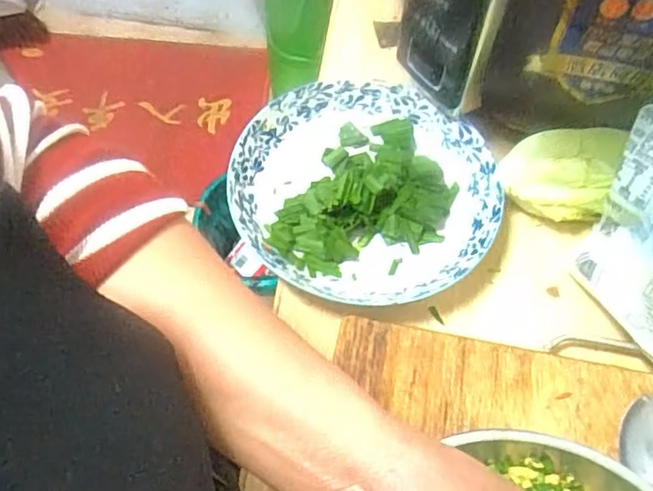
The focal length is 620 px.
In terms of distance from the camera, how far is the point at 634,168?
15.95 inches

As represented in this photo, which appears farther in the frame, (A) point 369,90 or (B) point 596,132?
(A) point 369,90

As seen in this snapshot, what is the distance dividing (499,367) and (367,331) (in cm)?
9.0

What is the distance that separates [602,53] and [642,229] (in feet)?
0.385

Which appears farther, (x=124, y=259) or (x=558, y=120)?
(x=558, y=120)

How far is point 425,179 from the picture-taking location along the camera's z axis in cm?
48.2

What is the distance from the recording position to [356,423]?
24.3 centimetres

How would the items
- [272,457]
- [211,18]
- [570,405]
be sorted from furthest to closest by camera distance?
[211,18] > [570,405] > [272,457]

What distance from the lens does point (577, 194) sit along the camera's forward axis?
457 mm

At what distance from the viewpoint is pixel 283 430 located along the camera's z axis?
0.245 metres

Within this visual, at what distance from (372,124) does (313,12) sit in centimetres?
94.0

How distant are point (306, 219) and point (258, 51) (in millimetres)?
1355

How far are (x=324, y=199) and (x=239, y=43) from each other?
1.435m

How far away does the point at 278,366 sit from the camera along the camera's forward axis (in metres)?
0.253

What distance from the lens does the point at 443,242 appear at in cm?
46.7

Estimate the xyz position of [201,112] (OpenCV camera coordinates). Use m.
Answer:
(-0.333, -0.353, 1.633)

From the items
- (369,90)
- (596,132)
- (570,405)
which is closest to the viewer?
(570,405)

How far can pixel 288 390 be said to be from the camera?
0.248 metres

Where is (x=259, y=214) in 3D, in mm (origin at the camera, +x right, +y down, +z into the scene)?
(-51, -23, 465)

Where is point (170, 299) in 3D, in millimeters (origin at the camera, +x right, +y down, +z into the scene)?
(-66, 23, 260)

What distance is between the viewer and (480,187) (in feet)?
1.571

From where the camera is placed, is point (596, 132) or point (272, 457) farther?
point (596, 132)

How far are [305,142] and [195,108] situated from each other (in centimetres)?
119.2
